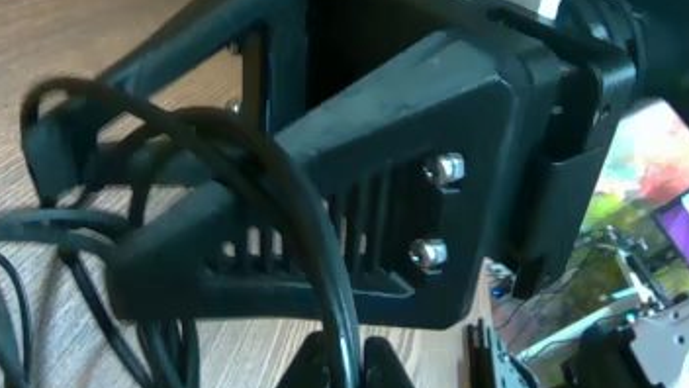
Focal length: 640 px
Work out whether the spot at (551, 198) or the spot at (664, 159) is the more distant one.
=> the spot at (664, 159)
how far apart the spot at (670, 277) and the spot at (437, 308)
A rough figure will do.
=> 2.52 meters
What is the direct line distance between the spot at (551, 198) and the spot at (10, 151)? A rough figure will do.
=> 0.28 meters
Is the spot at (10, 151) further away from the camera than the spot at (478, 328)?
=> no
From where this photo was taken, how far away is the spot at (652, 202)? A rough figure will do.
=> 2.32 meters
